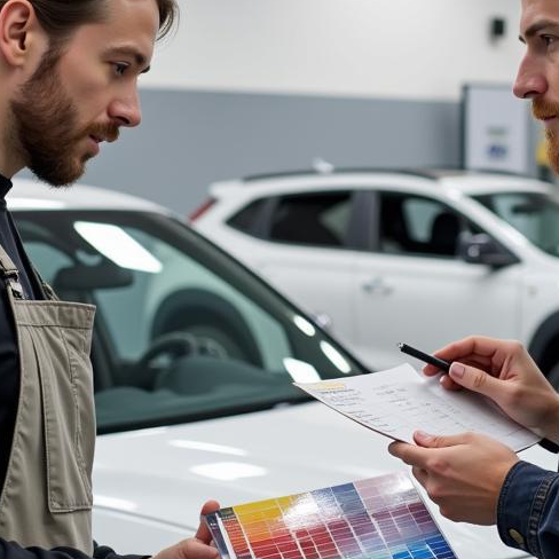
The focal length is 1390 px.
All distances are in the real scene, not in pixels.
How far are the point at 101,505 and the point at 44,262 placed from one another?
3.42ft

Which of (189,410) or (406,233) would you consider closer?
(189,410)

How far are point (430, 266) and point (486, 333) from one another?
51 cm

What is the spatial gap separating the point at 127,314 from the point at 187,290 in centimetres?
314

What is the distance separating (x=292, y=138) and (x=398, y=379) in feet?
36.8

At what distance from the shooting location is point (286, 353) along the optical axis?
3.88 metres

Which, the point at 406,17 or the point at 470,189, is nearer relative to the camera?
the point at 470,189

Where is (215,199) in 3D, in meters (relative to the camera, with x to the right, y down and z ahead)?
(-0.39, -0.49, 8.54)

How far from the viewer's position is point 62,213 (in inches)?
148

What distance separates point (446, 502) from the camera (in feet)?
5.41

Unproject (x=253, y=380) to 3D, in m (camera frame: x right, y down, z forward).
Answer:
(-0.07, 0.27, 3.69)

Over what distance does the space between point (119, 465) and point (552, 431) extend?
4.13 ft

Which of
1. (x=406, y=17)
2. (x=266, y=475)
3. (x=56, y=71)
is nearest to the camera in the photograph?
(x=56, y=71)

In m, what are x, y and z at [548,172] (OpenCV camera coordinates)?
(3.04, -1.21, 15.64)

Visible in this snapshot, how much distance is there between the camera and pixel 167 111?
12.0 meters

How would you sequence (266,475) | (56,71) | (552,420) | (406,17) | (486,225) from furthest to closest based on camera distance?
(406,17)
(486,225)
(266,475)
(552,420)
(56,71)

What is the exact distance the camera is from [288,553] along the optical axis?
1.78m

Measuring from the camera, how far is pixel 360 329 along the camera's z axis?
7955 mm

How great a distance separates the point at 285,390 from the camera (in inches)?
143

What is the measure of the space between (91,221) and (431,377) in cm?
198

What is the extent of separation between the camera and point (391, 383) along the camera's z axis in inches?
76.8

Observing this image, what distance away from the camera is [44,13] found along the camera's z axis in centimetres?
164
